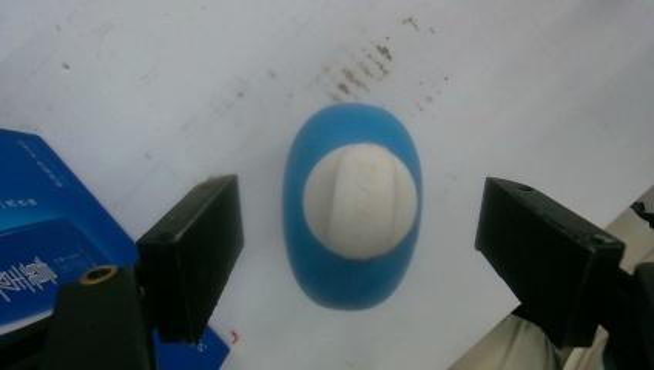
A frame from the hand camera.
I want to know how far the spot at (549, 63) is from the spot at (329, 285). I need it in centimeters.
28.2 centimeters
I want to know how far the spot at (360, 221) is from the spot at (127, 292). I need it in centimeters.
5.4 centimeters
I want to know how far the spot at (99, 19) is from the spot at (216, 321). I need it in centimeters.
27.3 centimeters
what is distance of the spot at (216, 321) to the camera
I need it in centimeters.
28.5 centimeters
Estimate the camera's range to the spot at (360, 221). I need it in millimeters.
88 millimeters
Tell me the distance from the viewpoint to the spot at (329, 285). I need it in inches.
4.7 inches
